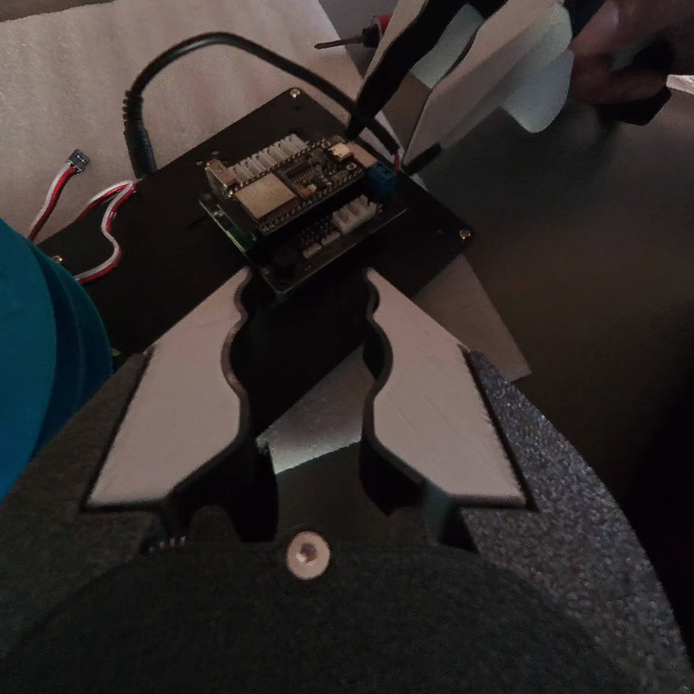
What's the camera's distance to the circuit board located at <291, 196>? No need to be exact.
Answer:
roughly 14 centimetres
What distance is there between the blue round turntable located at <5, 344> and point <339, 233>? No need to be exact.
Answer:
roughly 11 centimetres
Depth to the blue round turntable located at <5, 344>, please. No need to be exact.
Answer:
roughly 8 centimetres
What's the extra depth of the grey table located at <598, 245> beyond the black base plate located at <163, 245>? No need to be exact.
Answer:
roughly 4 centimetres
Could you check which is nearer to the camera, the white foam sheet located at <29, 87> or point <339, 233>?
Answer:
point <339, 233>
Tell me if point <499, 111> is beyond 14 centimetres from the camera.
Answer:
yes
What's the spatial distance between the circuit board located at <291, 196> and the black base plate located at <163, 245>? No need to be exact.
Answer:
roughly 7 centimetres
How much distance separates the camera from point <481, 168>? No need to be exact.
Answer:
roughly 21 centimetres
